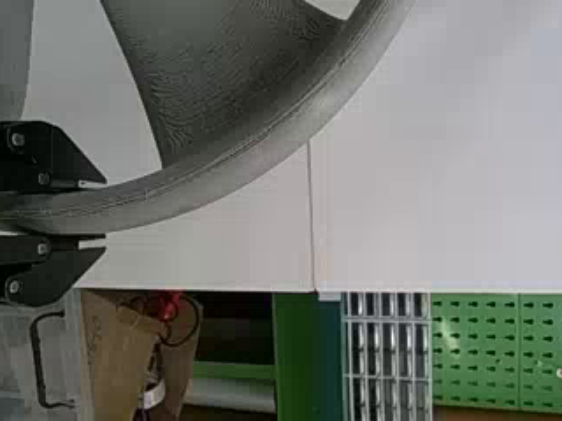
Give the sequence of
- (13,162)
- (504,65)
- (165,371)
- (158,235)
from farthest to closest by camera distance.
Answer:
(165,371) → (158,235) → (504,65) → (13,162)

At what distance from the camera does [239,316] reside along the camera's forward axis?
4.602 ft

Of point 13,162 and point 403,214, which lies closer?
point 13,162

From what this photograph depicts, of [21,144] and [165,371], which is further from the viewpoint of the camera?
[165,371]

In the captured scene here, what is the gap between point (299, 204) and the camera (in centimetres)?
34.3

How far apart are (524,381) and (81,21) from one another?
1.364m

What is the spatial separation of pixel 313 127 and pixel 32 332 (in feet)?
2.631

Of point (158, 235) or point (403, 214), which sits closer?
point (403, 214)

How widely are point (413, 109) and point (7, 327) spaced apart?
895mm

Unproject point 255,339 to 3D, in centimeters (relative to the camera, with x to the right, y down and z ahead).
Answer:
(-9.6, 47.8, 139.5)

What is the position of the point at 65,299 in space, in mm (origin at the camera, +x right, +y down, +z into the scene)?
(-418, 172, 706)

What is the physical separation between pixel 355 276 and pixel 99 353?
636 mm

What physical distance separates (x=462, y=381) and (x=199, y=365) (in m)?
0.786

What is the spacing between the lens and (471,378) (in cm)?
114.8

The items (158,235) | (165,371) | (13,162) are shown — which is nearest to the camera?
(13,162)

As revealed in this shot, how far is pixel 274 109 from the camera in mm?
113

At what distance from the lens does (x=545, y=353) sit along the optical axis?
1.115m

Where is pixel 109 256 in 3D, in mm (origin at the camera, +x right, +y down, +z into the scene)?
(-175, 47, 375)

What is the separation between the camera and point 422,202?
0.328 meters

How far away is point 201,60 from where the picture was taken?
137 mm

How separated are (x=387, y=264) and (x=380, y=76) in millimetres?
161

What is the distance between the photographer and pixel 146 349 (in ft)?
2.377

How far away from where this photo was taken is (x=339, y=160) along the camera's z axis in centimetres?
33.6
